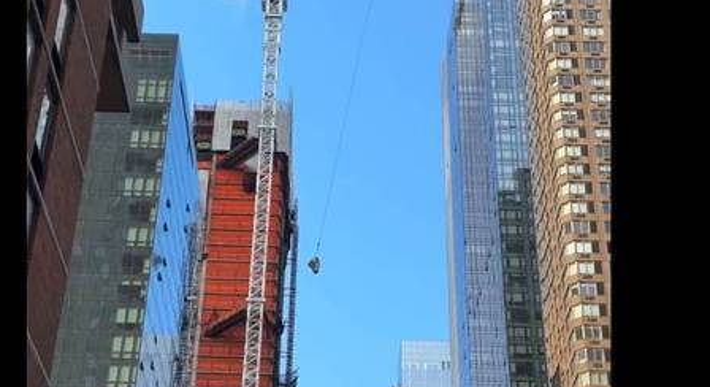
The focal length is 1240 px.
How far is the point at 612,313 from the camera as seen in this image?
9469mm

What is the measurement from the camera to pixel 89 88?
3006 cm

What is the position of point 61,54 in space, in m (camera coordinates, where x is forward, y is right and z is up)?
(27.21, -6.48, 3.06)

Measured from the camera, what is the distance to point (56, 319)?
93.1 ft

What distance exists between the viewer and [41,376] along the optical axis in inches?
1039

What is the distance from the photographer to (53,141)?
26.7 m

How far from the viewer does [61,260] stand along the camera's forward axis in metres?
28.6

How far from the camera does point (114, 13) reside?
3599cm

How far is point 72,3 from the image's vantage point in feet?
90.1

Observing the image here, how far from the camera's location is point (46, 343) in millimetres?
27472
